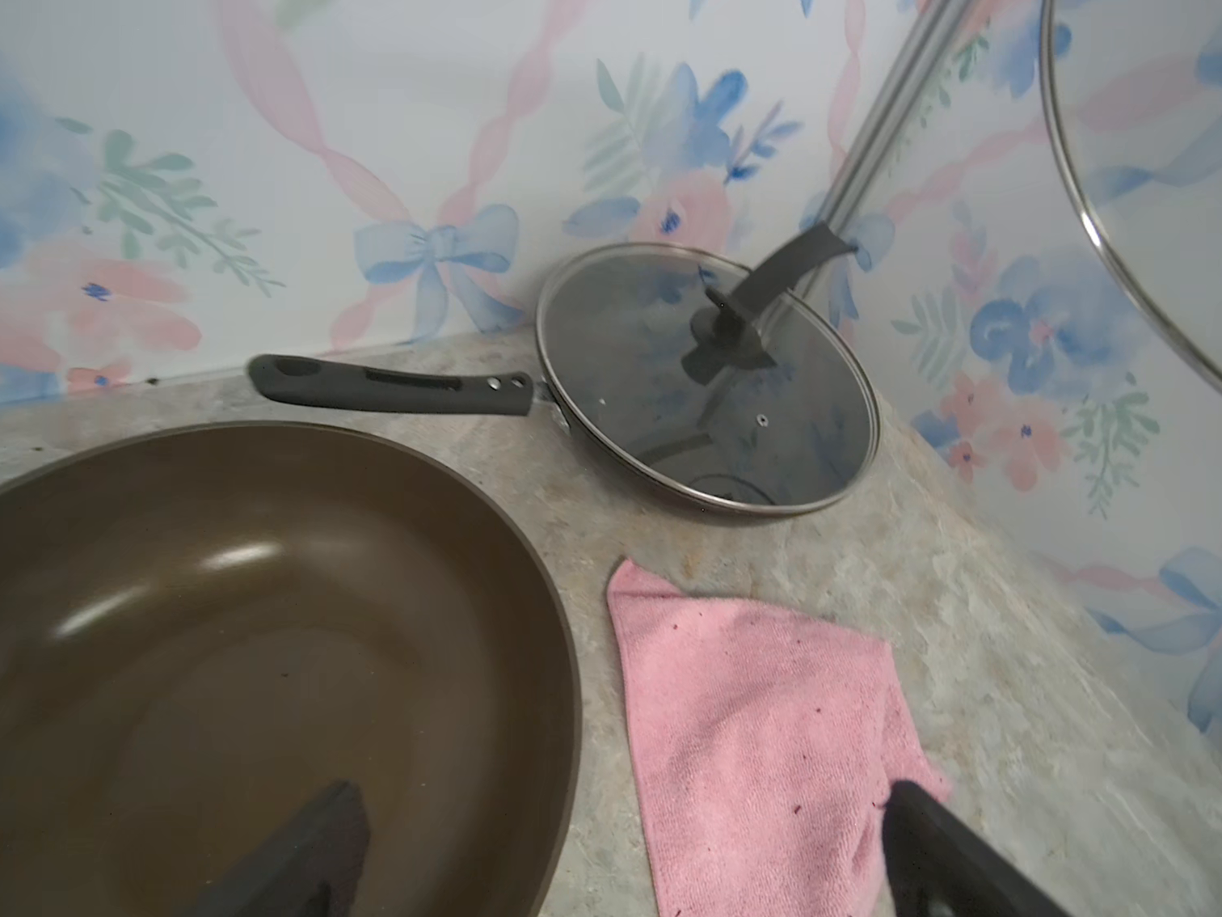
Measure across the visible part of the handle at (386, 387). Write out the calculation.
Actual size ~ 16.8 cm
Opposite edges: (249, 377), (533, 398)
Size in the image = sqrt((533 - 249)**2 + (398 - 377)**2) = 285 px
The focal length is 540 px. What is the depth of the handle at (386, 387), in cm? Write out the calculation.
Depth = focal length * actual size / size in the image = 540 * 16.8 / 285 = 31.8 cm
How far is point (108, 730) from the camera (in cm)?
27.9
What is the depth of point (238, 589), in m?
0.333
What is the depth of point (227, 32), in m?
0.319
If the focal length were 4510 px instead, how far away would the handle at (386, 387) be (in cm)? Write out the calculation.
Depth = focal length * actual size / size in the image = 4510 * 16.8 / 285 = 265.9 cm
